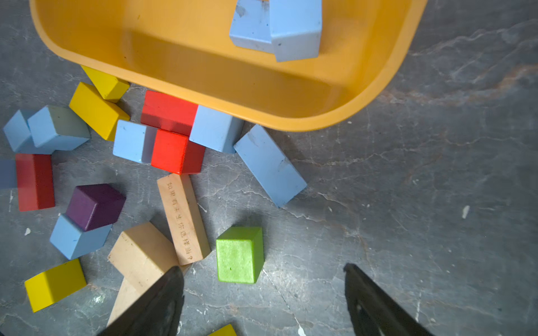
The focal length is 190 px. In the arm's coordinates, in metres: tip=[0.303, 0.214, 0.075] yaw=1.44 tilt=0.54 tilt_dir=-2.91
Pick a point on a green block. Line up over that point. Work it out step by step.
Green block: at (239, 243)
Spot straight below the gripper: (280, 233)
Error right in the image ≈ -0.026 m
Error up in the image ≈ 0.001 m
Image right, in the arm's axes = (cos(yaw), sin(yaw)) = (cos(1.44), sin(1.44)) = (0.130, 0.991)
Image up, in the arm's axes = (-sin(yaw), cos(yaw)) = (-0.991, 0.130)
Move = error right · image right + error up · image up = -0.026 · (0.130, 0.991) + 0.001 · (-0.991, 0.130) = (-0.004, -0.026) m
New position = tip + move = (0.303, 0.214) + (-0.004, -0.026) = (0.299, 0.188) m
Length of the move = √((-0.004)² + (-0.026)²) = 0.026 m
Lined up already (within 0.02 m)? 0.026 ≥ 0.02, so no
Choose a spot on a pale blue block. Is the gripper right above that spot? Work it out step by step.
Pale blue block: at (75, 243)
Spot straight below the gripper: (280, 233)
Error right in the image ≈ -0.184 m
Error up in the image ≈ -0.012 m
Image right, in the arm's axes = (cos(yaw), sin(yaw)) = (cos(1.44), sin(1.44)) = (0.130, 0.991)
Image up, in the arm's axes = (-sin(yaw), cos(yaw)) = (-0.991, 0.130)
Move = error right · image right + error up · image up = -0.184 · (0.130, 0.991) + (-0.012) · (-0.991, 0.130) = (-0.012, -0.184) m
New position = tip + move = (0.303, 0.214) + (-0.012, -0.184) = (0.291, 0.030) m
Length of the move = √((-0.012)² + (-0.184)²) = 0.184 m
Lined up (within 0.02 m)? 0.184 ≥ 0.02, so no
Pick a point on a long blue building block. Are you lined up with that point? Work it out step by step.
Long blue building block: at (215, 132)
Spot straight below the gripper: (280, 233)
Error right in the image ≈ -0.044 m
Error up in the image ≈ 0.077 m
Image right, in the arm's axes = (cos(yaw), sin(yaw)) = (cos(1.44), sin(1.44)) = (0.130, 0.991)
Image up, in the arm's axes = (-sin(yaw), cos(yaw)) = (-0.991, 0.130)
Move = error right · image right + error up · image up = -0.044 · (0.130, 0.991) + 0.077 · (-0.991, 0.130) = (-0.082, -0.034) m
New position = tip + move = (0.303, 0.214) + (-0.082, -0.034) = (0.221, 0.180) m
Length of the move = √((-0.082)² + (-0.034)²) = 0.089 m
Lined up (within 0.02 m)? 0.089 ≥ 0.02, so no
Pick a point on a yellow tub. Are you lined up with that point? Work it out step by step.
Yellow tub: at (161, 43)
Spot straight below the gripper: (280, 233)
Error right in the image ≈ -0.112 m
Error up in the image ≈ 0.163 m
Image right, in the arm's axes = (cos(yaw), sin(yaw)) = (cos(1.44), sin(1.44)) = (0.130, 0.991)
Image up, in the arm's axes = (-sin(yaw), cos(yaw)) = (-0.991, 0.130)
Move = error right · image right + error up · image up = -0.112 · (0.130, 0.991) + 0.163 · (-0.991, 0.130) = (-0.176, -0.090) m
New position = tip + move = (0.303, 0.214) + (-0.176, -0.090) = (0.127, 0.124) m
Length of the move = √((-0.176)² + (-0.090)²) = 0.198 m
Lined up (within 0.02 m)? 0.198 ≥ 0.02, so no
